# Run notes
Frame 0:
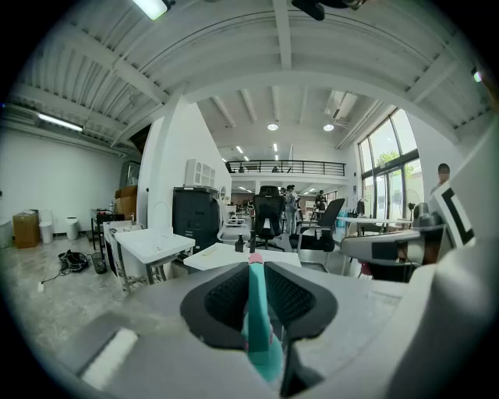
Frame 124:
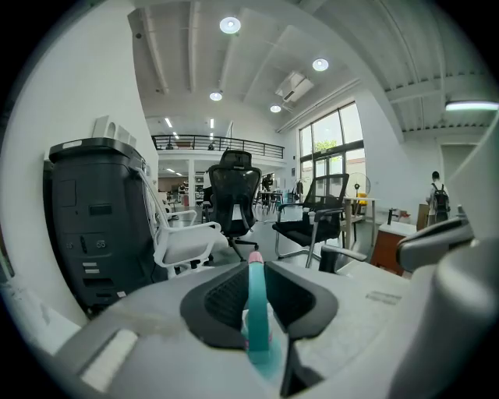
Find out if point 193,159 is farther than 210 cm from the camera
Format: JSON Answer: {"answer": true}
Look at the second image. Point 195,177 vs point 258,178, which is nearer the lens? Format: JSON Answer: {"answer": "point 258,178"}
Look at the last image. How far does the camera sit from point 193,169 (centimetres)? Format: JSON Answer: {"answer_cm": 474}
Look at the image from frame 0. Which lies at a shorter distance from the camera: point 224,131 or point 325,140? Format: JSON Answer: {"answer": "point 325,140"}
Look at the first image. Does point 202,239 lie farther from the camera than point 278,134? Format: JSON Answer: {"answer": false}
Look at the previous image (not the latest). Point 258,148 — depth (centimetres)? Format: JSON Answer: {"answer_cm": 700}
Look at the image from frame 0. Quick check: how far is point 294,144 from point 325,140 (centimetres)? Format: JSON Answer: {"answer_cm": 175}
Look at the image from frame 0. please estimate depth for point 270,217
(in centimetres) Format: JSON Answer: {"answer_cm": 180}
